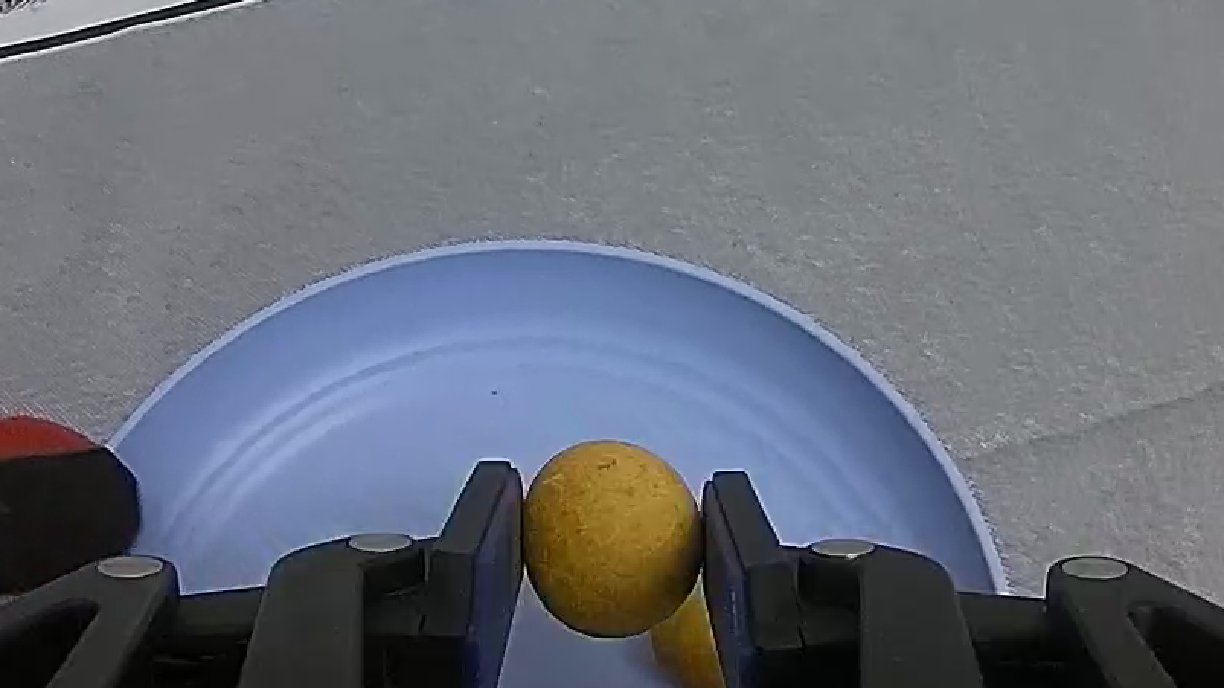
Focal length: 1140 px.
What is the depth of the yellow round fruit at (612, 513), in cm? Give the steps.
Real size ≈ 2.4 cm
Endpoints: (612, 441), (612, 638)
Size in pixels = 638 - 441 = 197 px
Depth = focal length * real size / size in pixels = 1140 * 2.4 / 197 = 13.9 cm
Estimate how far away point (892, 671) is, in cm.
7.7
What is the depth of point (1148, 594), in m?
0.09
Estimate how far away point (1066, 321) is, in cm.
26.2
